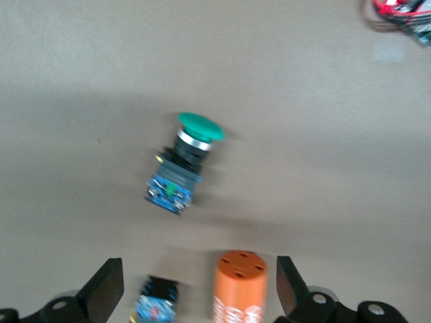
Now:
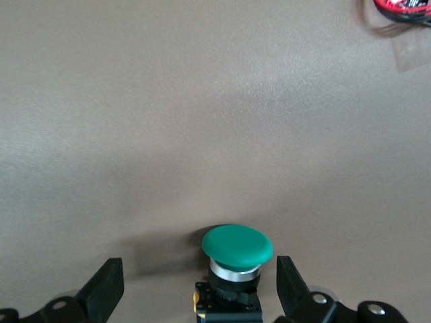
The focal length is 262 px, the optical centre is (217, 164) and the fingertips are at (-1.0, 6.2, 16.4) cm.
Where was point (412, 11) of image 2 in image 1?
[401, 14]
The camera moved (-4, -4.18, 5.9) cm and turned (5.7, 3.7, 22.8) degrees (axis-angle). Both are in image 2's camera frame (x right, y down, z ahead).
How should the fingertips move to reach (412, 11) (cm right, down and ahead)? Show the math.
Match in image 1: (401, 14)
Lens distortion: small
With the camera's turn undone = (401, 14) rotated by (-5.7, -3.7, -22.8) degrees = (308, 1)
Disparity in x = 308 - 412 = -104 px
Pixels from centre = 308 - 217 = 91 px
Depth = (focal length · move right - pixels from centre · move ahead) / disparity = (262 · (-4) - 91 · 5.9) / (-104) = (-1048 - 536.9) / (-104) = -1584.9 / (-104) = 15.2 cm
Right of the camera = (x - centre x) · depth / focal length = (412 - 217) · 15.2 / 262 = 11.3 cm
Down from the camera = (y - centre y) · depth / focal length = (11 - 164) · 15.2 / 262 = -8.9 cm
Offset = (right, down, depth) - fingertips = (11.3, -8.9, 15.2) - (-1.0, 6.2, 16.4) = (12.3, -15.1, -1.2) cm
Is that point where the fingertips would close? no
